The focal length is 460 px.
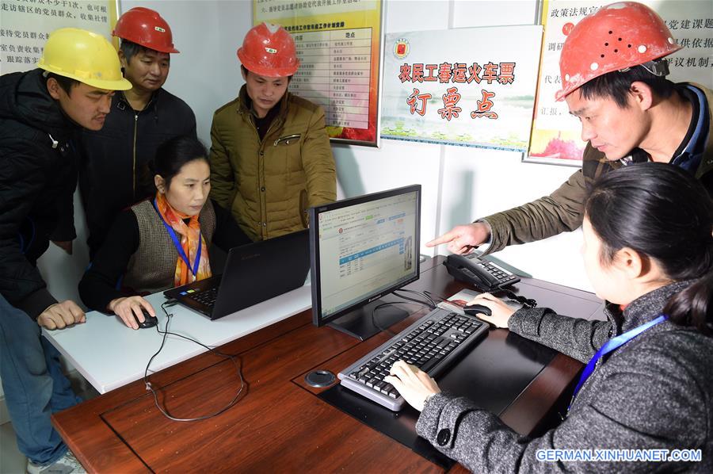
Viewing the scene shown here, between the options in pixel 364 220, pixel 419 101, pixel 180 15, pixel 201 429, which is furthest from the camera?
pixel 180 15

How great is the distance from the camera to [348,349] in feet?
4.13

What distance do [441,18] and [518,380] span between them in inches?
59.7

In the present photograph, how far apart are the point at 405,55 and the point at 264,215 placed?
102cm

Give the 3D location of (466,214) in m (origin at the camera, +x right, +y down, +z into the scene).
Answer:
(0.49, -0.10, 2.06)

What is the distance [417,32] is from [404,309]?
1.25 metres

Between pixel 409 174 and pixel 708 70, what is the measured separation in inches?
45.8

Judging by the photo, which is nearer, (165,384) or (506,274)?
(165,384)

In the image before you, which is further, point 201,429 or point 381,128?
point 381,128

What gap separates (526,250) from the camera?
6.32 feet

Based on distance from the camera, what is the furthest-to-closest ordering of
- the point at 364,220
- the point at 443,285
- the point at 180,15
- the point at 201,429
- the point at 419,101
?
1. the point at 180,15
2. the point at 419,101
3. the point at 443,285
4. the point at 364,220
5. the point at 201,429

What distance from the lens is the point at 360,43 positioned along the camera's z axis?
2248 millimetres

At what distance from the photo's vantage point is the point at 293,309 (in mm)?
1503

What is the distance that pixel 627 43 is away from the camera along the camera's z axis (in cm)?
116

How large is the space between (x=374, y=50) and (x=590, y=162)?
1.15 metres

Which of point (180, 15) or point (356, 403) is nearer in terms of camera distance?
point (356, 403)

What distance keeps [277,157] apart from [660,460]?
76.9 inches

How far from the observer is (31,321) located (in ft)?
5.25

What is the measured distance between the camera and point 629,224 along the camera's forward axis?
761 millimetres

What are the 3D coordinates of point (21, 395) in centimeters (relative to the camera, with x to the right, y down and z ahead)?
(-121, 58, 168)

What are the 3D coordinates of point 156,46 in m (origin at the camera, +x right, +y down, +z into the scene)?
(-0.91, -0.87, 2.11)

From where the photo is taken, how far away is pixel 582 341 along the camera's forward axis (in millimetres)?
1208

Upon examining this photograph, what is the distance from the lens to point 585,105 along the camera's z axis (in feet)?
4.03
